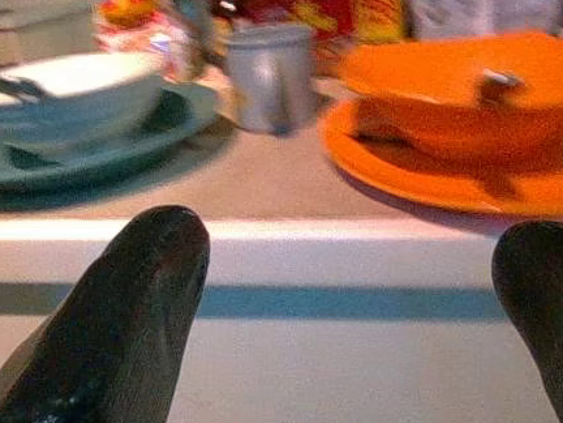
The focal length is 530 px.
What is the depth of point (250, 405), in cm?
34.7
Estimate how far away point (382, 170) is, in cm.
31.6
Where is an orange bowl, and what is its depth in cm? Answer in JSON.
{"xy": [486, 90], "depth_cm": 26.4}
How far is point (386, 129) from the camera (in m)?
0.370
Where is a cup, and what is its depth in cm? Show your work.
Position in the image: (271, 72)
Opposite edges: (232, 82), (312, 77)
Size in pixels = √((312 − 232)² + (82 − 77)²) = 80 px
True size ≈ 6.4 cm
Distance = focal length × true size / size in pixels = 530 × 6.4 / 80 = 42.4 cm
